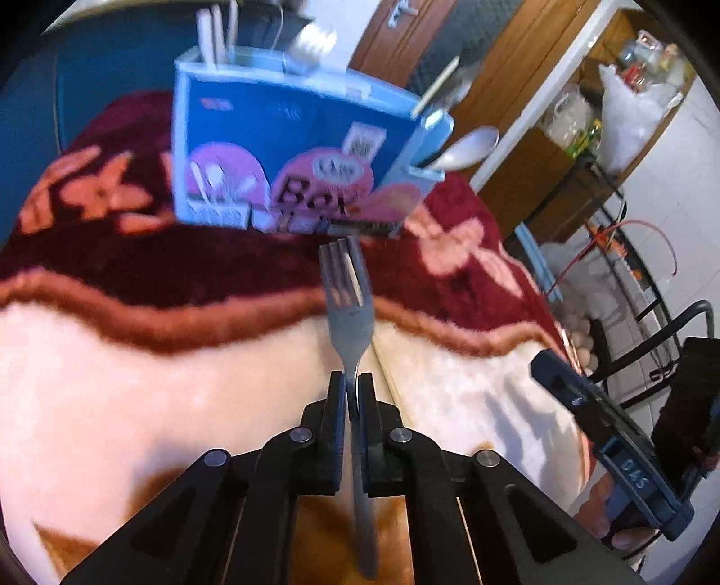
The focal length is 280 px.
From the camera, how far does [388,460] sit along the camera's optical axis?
0.238ft

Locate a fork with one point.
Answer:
[348,298]

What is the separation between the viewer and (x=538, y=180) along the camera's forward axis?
0.83m

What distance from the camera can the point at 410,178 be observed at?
0.17 m

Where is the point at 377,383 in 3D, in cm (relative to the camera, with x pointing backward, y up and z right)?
(-15.2, -4.2, 1.3)

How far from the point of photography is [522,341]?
22.9 cm

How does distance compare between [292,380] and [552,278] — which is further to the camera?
[552,278]

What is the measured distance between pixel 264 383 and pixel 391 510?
0.09 meters

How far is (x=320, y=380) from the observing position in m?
0.14

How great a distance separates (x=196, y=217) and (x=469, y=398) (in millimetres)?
223

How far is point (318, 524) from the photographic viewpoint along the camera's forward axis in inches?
3.91

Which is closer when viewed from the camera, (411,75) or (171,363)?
(171,363)

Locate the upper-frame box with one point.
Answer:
(288, 148)

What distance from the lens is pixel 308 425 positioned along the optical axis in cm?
8.5

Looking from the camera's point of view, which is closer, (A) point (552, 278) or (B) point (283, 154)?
(B) point (283, 154)

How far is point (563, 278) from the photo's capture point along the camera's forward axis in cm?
50.0

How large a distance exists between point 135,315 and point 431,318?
0.626 feet

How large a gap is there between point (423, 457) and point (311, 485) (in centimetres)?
3.2

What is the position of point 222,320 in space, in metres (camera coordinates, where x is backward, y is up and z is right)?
(-0.135, -0.007, -0.069)
